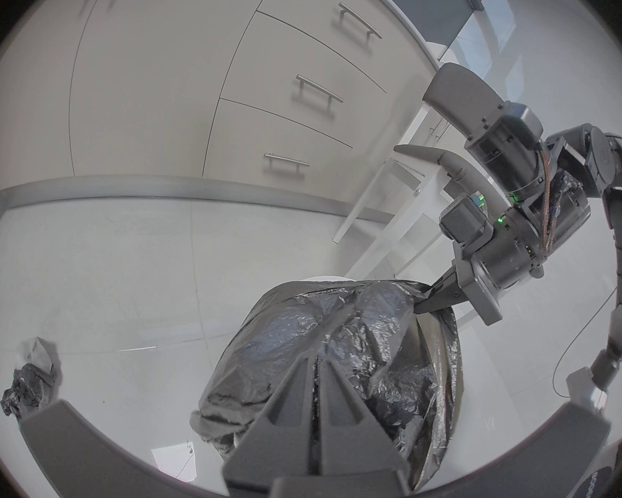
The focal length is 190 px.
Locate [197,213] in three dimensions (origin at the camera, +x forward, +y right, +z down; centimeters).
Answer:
(50.5, -34.2, -11.0)

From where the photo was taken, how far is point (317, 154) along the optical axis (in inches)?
22.49

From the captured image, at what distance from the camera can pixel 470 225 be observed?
124 mm

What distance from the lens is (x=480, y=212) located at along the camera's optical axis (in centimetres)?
11.7

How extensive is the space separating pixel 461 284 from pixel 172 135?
1.897 feet

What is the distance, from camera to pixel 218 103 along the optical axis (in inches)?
13.37

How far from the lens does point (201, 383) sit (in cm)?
24.2

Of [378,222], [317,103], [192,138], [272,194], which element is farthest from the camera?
[378,222]

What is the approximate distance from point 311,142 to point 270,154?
0.136 metres

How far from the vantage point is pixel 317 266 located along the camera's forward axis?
596 mm

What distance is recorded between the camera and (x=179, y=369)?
9.44 inches

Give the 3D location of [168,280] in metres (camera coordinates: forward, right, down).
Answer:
(0.336, -0.307, 0.064)

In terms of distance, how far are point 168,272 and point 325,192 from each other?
23.47 inches

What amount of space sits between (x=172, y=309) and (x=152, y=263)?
12.5 cm

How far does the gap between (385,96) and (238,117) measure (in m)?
0.460

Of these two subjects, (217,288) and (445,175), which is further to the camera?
(217,288)

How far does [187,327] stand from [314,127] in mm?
596

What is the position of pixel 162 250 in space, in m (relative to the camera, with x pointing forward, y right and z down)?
(0.370, -0.354, 0.001)

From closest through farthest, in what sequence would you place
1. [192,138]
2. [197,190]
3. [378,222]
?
[192,138] < [197,190] < [378,222]

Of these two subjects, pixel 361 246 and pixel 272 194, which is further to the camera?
pixel 361 246

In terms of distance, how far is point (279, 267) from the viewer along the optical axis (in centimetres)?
51.8

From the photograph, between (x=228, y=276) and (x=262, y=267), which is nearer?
(x=228, y=276)

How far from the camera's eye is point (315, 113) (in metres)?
0.458
